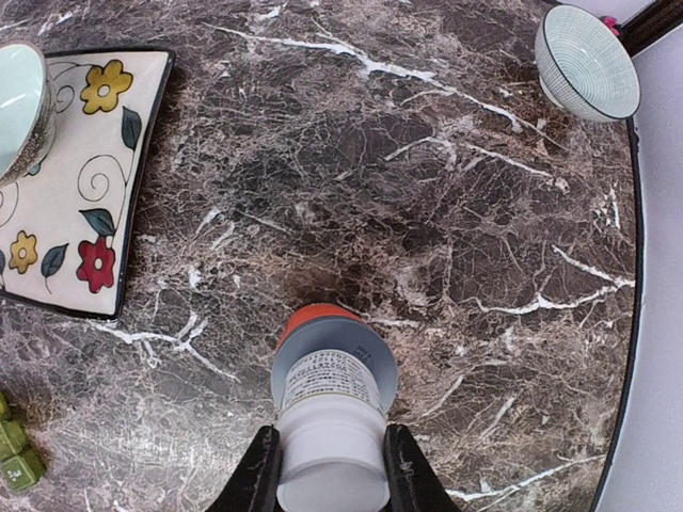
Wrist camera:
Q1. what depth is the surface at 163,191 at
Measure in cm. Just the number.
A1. 24.2

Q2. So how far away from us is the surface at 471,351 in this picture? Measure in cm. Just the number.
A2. 25.2

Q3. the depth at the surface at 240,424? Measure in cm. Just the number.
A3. 23.7

